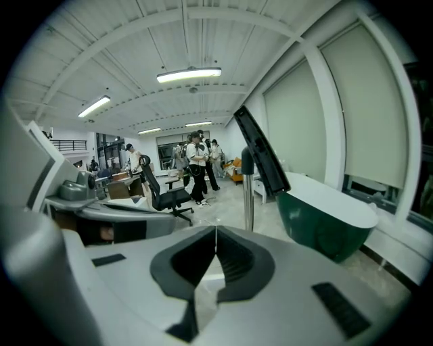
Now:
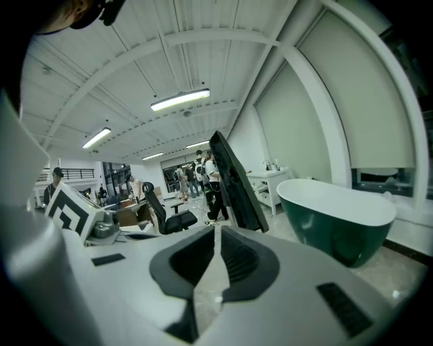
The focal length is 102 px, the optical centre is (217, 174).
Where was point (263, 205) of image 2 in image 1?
[255, 192]
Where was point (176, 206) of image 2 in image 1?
[170, 182]
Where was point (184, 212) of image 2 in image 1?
[179, 189]
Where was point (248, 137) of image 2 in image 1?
hidden
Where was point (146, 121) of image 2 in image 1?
[148, 93]
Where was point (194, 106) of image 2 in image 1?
[201, 83]
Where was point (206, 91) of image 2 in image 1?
[218, 70]
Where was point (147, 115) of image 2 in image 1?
[151, 87]
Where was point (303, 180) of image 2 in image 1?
[298, 175]
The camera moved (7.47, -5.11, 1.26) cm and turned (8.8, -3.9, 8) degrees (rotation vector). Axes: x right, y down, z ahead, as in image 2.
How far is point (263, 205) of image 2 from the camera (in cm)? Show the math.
Match in image 1: (255, 192)
Lens distortion: small
Corrected for the turn = (255, 192) rotated by (-8.8, 3.9, -8) degrees = (268, 203)
Parallax in x = 268 - 263 = 5 px, too small to triangulate
Depth by eye ~ 220.6 cm
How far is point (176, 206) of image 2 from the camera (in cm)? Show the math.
Match in image 1: (170, 182)
Lens distortion: small
Corrected for the turn = (170, 182) rotated by (-8.8, 3.9, -8) degrees = (180, 204)
Parallax in x = 180 - 176 = 4 px, too small to triangulate
Depth by eye ~ 171.7 cm
